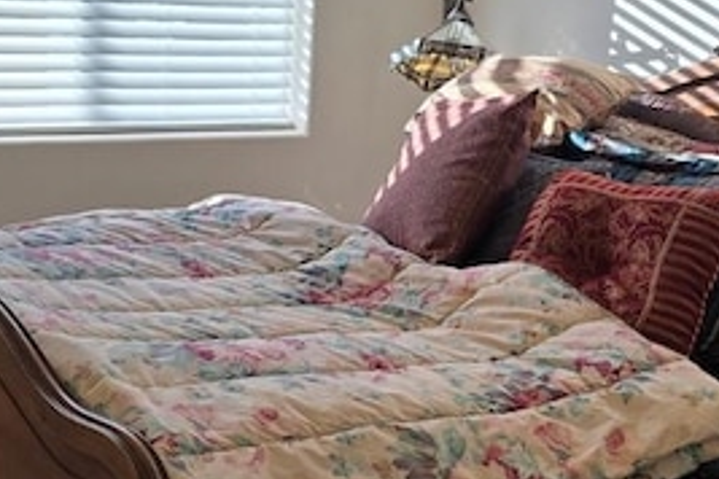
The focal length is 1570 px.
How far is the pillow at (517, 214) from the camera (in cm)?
319.9
